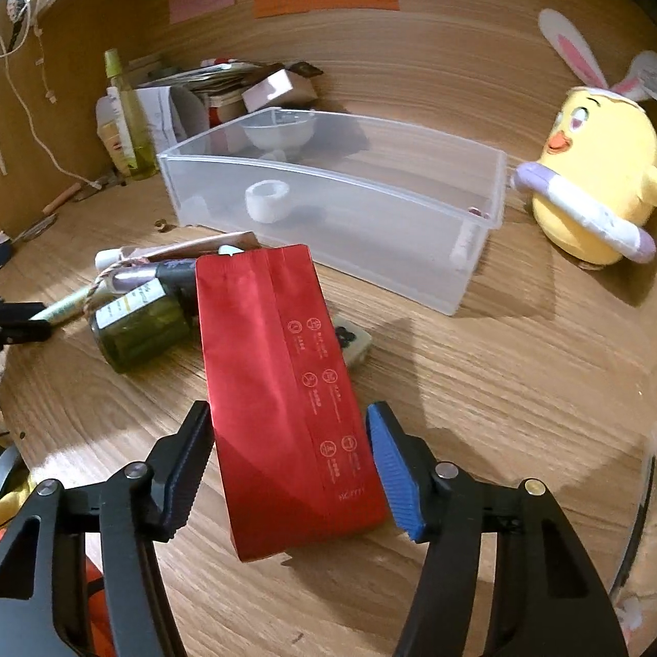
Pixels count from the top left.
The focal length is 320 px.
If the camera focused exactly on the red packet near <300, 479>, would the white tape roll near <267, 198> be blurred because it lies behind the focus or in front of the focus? Behind the focus
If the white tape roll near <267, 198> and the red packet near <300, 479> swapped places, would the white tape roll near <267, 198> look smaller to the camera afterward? No
